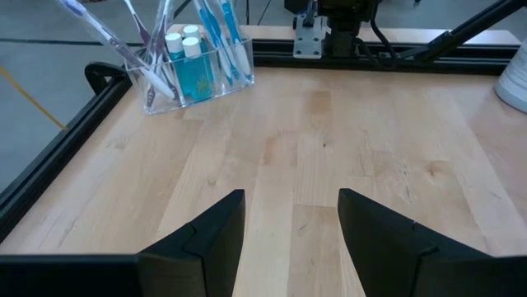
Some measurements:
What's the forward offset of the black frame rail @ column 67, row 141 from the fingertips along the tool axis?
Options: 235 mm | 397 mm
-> 235 mm
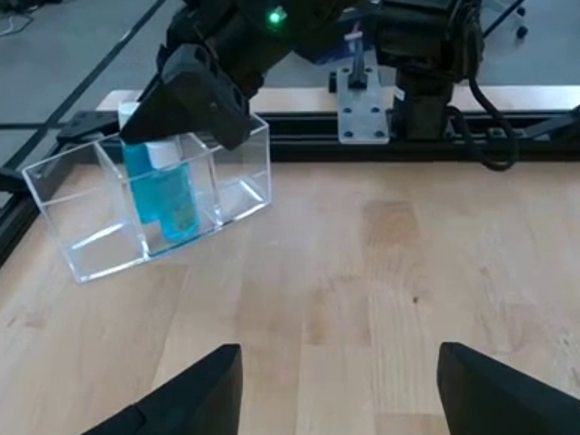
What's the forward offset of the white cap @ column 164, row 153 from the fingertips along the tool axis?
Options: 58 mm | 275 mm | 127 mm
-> 275 mm
